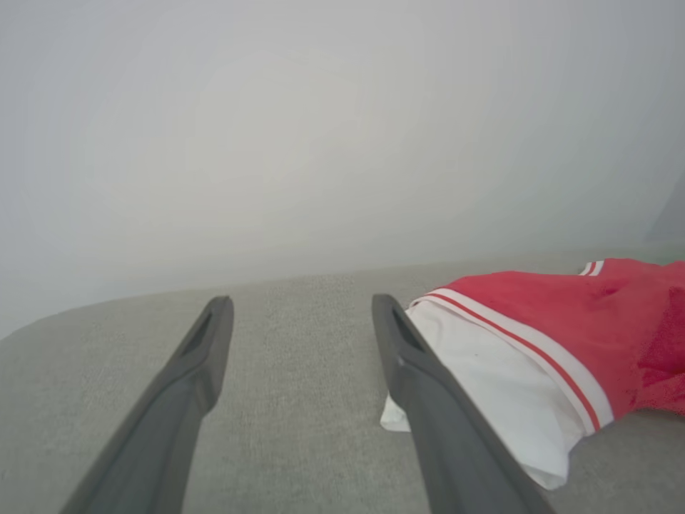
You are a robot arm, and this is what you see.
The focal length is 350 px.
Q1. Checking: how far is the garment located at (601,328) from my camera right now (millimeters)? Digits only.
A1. 224

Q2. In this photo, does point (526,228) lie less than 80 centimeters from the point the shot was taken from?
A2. yes

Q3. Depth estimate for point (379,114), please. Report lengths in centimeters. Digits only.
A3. 45.9

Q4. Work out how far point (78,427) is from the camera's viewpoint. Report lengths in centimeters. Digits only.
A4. 20.5

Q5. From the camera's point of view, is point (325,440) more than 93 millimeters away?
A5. yes

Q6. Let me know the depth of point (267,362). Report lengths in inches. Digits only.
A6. 9.8

